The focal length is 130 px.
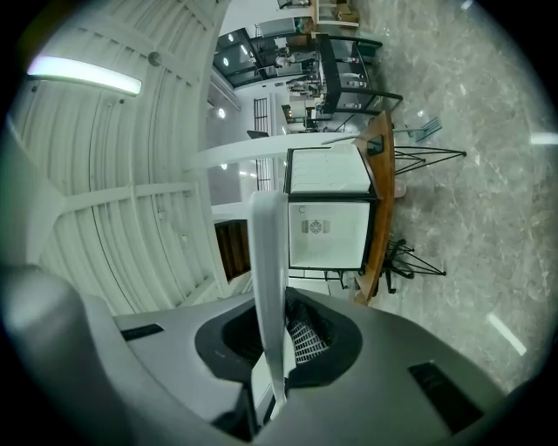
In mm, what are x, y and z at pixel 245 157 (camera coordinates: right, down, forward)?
(-419, -777, 1448)

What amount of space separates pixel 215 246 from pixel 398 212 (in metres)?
2.582

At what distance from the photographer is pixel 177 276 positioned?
1503 mm

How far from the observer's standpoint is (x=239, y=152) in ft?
4.723

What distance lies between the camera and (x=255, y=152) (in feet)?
4.598

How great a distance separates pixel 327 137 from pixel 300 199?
43.34 inches

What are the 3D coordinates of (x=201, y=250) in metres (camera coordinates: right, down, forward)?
(-1.271, 0.456, 1.917)

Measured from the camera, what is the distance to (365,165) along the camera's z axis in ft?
1.904

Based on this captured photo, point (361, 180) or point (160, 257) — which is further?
point (160, 257)

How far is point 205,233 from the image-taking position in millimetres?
1826

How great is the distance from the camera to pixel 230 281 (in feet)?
7.922

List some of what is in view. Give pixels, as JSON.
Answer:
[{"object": "shelf", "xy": [247, 248]}]

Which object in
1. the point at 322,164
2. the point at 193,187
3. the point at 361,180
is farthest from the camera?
the point at 193,187

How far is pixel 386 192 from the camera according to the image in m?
0.476

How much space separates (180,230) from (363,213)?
2.104m

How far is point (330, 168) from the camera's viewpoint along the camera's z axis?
60.6cm

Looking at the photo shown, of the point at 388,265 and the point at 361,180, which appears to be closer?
the point at 361,180

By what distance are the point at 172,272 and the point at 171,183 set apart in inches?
45.93
